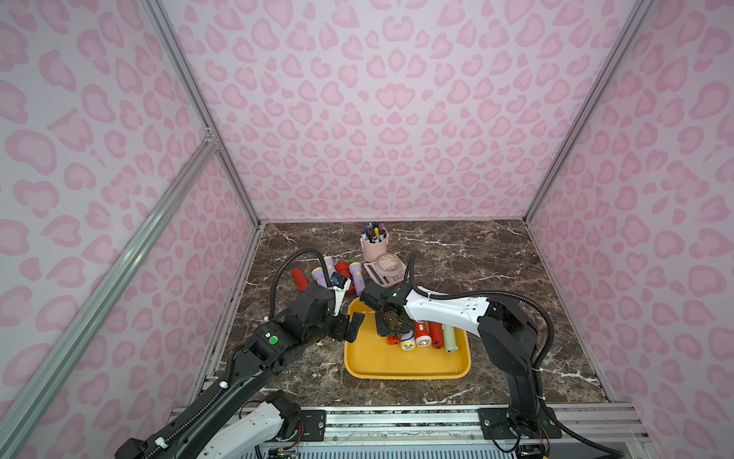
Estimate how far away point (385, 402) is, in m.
0.787
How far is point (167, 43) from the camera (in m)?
0.740
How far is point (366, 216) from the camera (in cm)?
125.9
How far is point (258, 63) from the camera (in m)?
0.813
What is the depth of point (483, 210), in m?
1.241
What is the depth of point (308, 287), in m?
0.566
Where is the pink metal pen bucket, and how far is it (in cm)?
(373, 253), 107.4 cm
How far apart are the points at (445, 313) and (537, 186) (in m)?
0.851
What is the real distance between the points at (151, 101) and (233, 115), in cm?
23.0
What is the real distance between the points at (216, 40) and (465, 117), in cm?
75.1
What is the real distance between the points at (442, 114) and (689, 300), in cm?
79.3
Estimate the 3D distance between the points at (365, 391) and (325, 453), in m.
0.170
